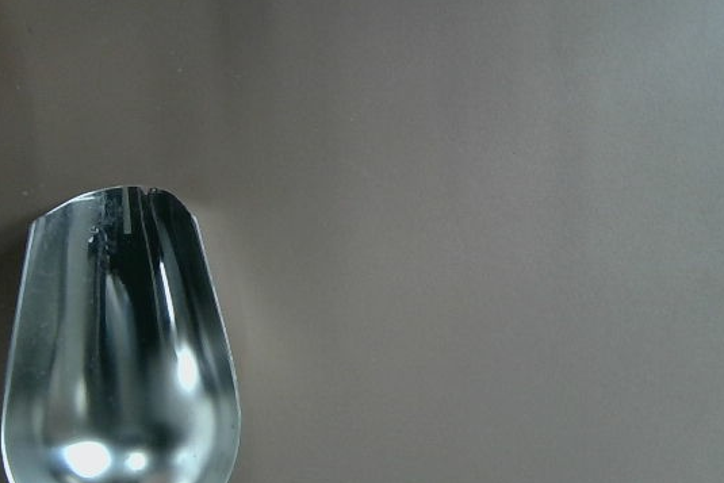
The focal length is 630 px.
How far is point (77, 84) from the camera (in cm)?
28.1
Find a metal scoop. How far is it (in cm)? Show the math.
Location: (121, 432)
Opposite edges: (8, 359), (232, 359)
Size in pixels = 232 - 8 = 224 px
Actual size: about 9.2 cm
Distance from the camera = focal length * actual size / size in pixels = 630 * 9.2 / 224 = 25.9 cm
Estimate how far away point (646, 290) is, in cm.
30.3
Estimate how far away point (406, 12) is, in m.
0.284
